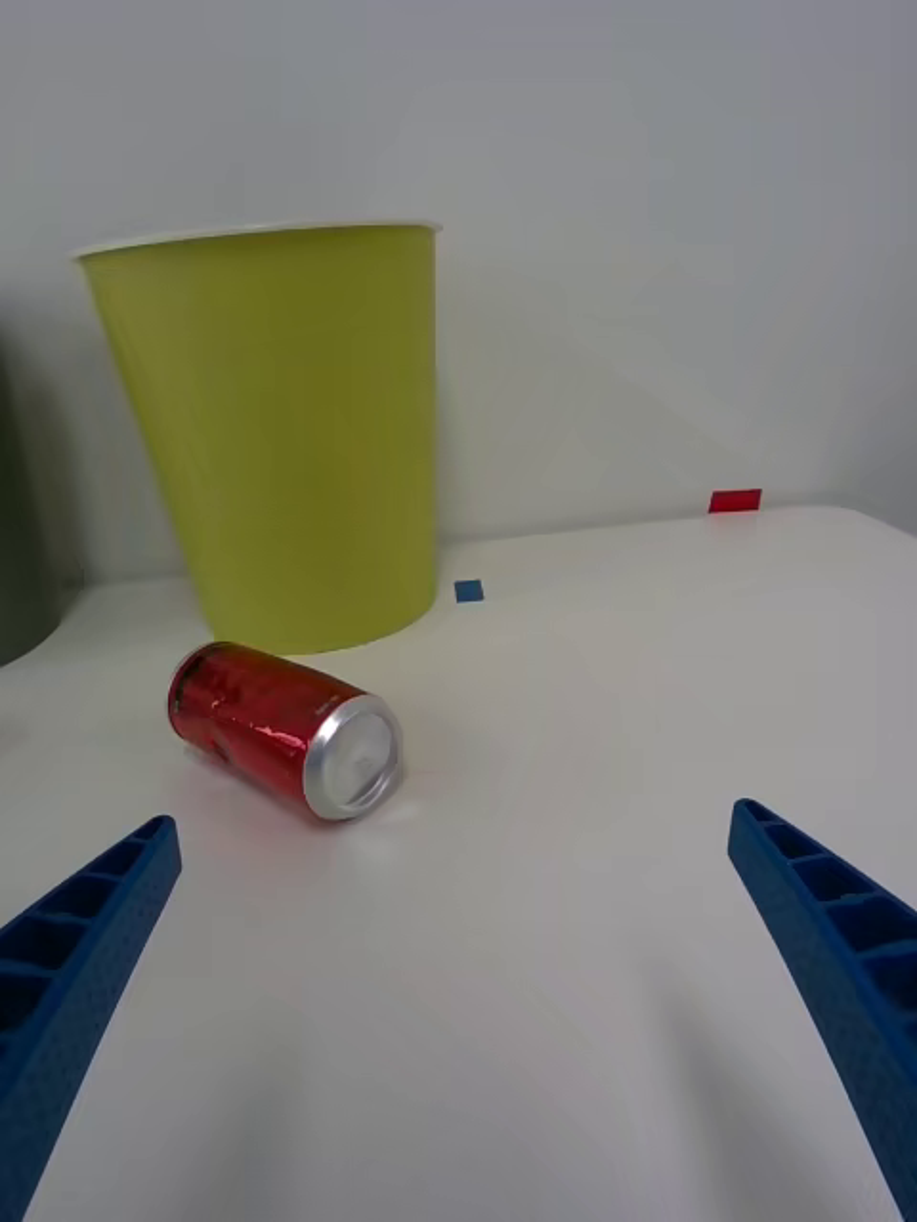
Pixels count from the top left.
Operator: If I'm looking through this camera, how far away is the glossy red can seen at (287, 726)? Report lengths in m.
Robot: Depth: 0.294 m.
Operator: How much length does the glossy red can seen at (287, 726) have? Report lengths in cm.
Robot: around 11.2 cm
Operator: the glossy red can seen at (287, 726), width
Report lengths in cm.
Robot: It measures about 5.4 cm.
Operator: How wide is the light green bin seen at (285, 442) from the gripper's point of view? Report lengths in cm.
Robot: About 16.6 cm.
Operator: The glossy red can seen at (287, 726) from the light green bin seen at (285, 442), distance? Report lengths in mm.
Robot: 167 mm or so.
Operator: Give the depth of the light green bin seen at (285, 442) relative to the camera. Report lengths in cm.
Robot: Looks like 39.1 cm.
